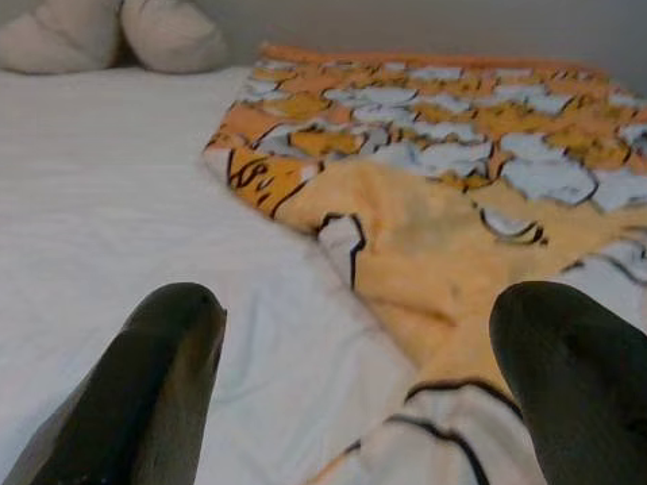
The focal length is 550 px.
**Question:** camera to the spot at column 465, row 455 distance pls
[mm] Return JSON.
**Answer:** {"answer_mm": 243}

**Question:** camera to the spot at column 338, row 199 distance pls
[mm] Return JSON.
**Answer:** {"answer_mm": 480}

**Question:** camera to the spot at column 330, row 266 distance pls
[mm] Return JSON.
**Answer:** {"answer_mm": 436}

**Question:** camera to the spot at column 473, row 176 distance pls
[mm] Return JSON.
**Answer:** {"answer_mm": 614}

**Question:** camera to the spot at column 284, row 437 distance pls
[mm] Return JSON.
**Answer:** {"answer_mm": 289}

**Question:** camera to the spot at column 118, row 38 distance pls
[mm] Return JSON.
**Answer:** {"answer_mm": 1132}

